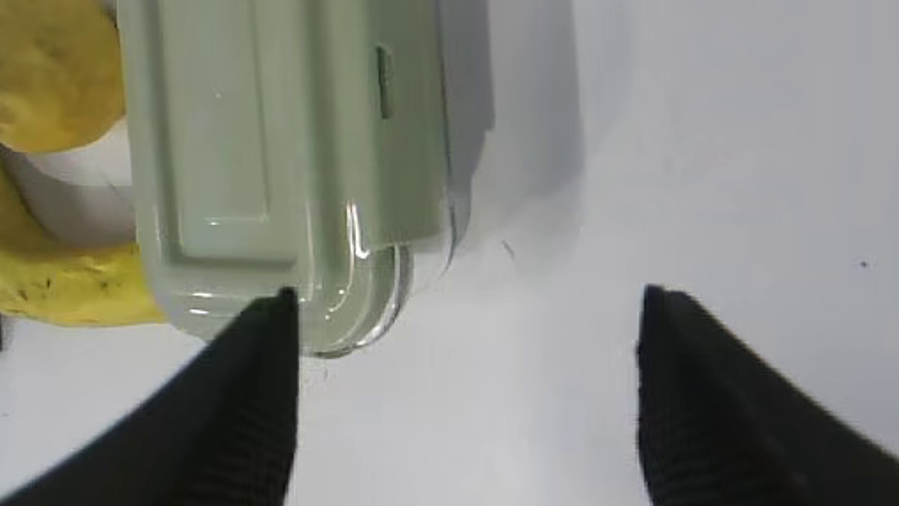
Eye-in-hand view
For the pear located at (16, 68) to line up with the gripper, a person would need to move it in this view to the right.
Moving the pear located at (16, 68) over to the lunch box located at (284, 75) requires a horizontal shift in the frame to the right.
